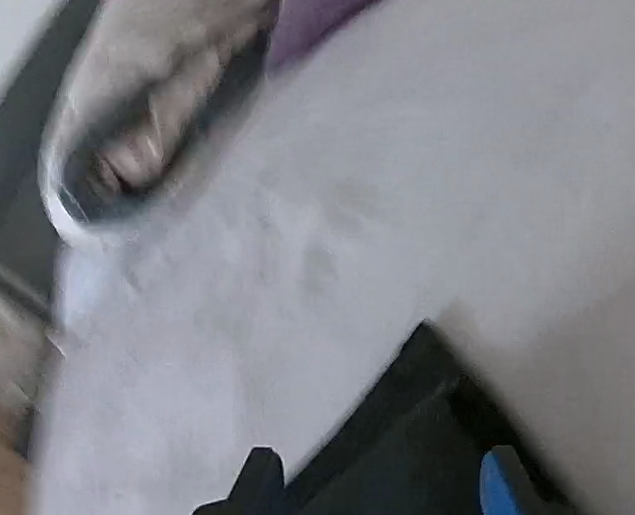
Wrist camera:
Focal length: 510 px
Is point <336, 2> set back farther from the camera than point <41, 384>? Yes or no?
No
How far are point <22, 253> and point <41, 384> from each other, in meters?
~0.50 metres
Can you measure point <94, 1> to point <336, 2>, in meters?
~1.10 metres
